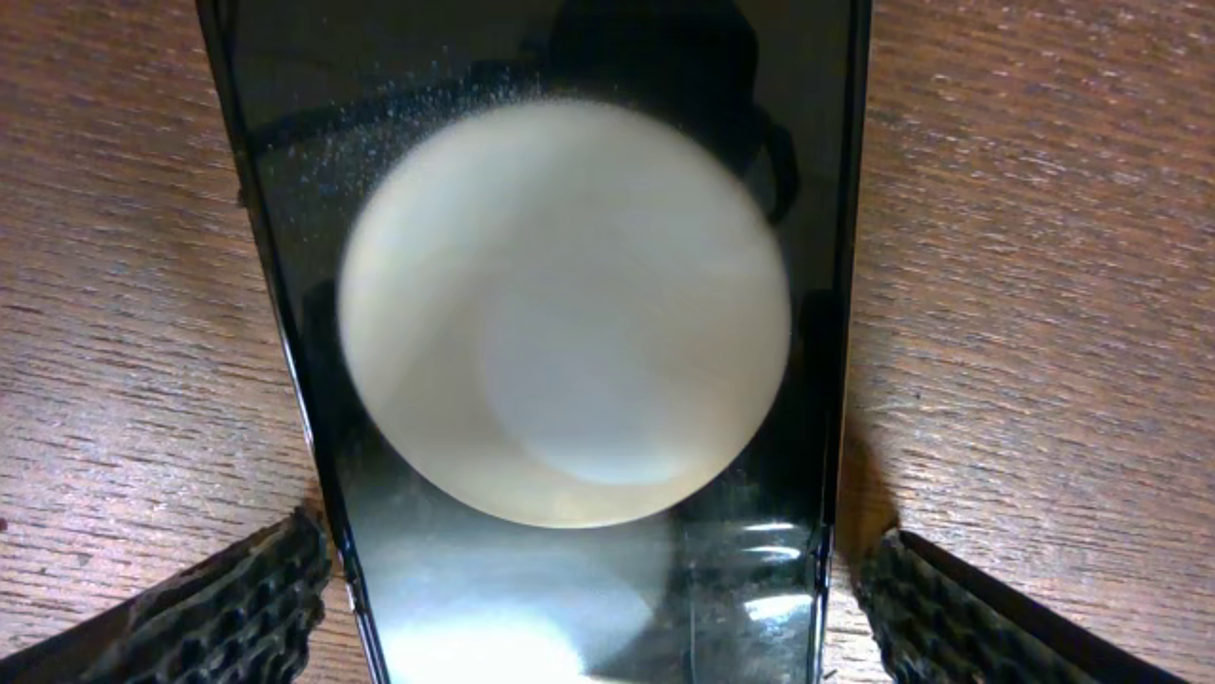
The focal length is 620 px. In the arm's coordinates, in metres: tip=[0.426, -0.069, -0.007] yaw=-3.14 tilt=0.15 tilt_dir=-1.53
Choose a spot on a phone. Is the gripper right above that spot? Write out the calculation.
Phone: pixel (676, 597)
Going straight down, the gripper lands at: (602, 558)
Offset right in the picture ~ 0.012 m
Offset up in the picture ~ -0.007 m
Picture right, in the arm's axes = (cos(yaw), sin(yaw)) = (cos(-3.14), sin(-3.14)) = (-1.000, -0.002)
Picture up, in the arm's axes = (-sin(yaw), cos(yaw)) = (0.002, -1.000)
Move = offset right * picture right + offset up * picture up = 0.012 * (-1.000, -0.002) + (-0.007) * (0.002, -1.000) = (-0.012, 0.007) m
New position = tip + move = (0.426, -0.069) + (-0.012, 0.007) = (0.414, -0.062) m
Distance to move = sqrt((-0.012)**2 + 0.007**2) = 0.014 m
Lined up (within 0.02 m)? 0.014 < 0.02, so yes
